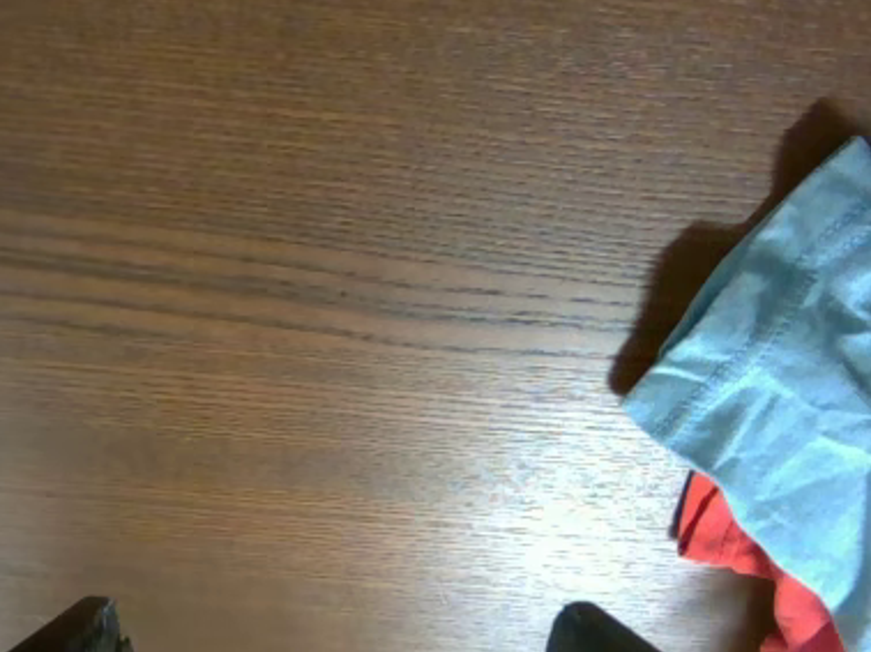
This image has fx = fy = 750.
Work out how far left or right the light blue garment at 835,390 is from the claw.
Right: 142 mm.

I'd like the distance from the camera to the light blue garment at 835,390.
About 212 mm.

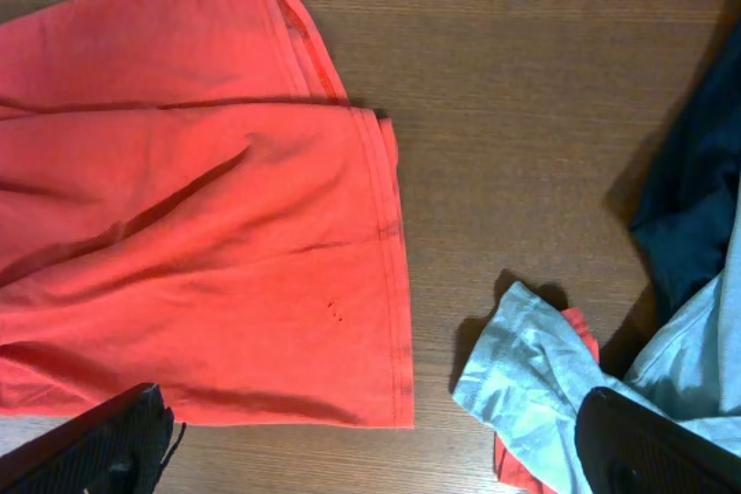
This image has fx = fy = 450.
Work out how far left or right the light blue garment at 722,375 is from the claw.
Right: 230 mm.

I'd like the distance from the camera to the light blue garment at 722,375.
About 290 mm.

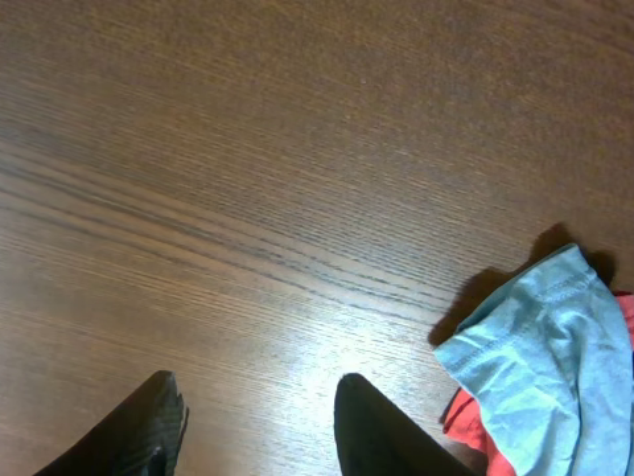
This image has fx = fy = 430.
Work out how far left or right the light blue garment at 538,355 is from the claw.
Right: 158 mm.

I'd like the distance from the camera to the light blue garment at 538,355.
About 239 mm.

